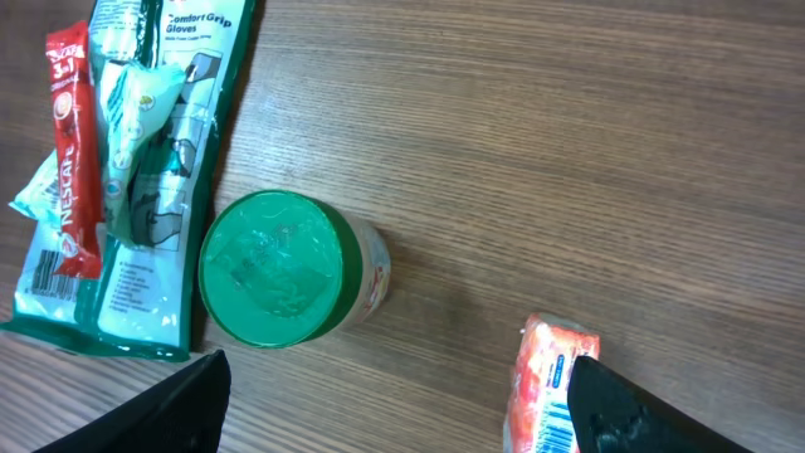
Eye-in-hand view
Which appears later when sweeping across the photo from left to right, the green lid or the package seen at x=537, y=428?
the package

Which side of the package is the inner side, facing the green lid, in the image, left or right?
left

